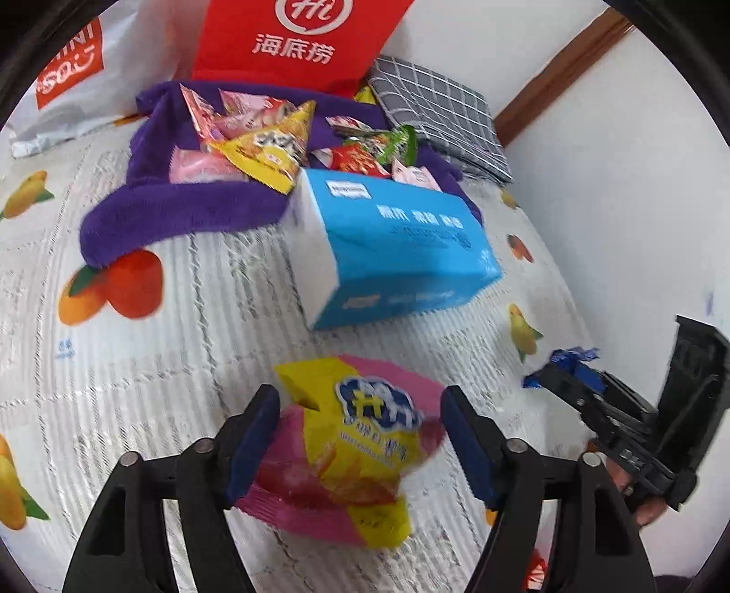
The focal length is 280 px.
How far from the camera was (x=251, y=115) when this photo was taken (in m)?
0.172

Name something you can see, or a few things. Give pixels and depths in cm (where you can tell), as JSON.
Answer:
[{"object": "purple towel", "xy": [183, 205], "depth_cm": 14.1}, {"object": "yellow bag", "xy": [365, 438]}, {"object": "pink bag", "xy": [292, 497], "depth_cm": 9.3}, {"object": "blue tissue pack", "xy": [397, 251], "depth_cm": 15.3}]

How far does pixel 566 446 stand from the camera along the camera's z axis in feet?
0.817

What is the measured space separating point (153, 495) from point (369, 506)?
0.289ft

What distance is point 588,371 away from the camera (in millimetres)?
174

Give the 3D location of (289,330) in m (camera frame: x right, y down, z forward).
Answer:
(-0.043, 0.008, 0.169)

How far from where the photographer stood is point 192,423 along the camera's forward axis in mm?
119

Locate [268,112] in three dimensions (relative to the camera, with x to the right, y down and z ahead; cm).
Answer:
(-7.6, -17.0, 17.8)

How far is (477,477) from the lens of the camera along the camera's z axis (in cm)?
7.0

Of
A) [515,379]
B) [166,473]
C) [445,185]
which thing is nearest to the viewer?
[166,473]

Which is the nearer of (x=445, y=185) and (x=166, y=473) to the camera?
(x=166, y=473)

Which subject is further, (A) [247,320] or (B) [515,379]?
(B) [515,379]

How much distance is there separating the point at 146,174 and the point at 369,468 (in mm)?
217

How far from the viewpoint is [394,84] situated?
0.322 metres

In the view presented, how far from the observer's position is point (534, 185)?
55.3 centimetres

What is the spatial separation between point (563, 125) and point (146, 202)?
796mm

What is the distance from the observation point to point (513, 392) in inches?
9.17
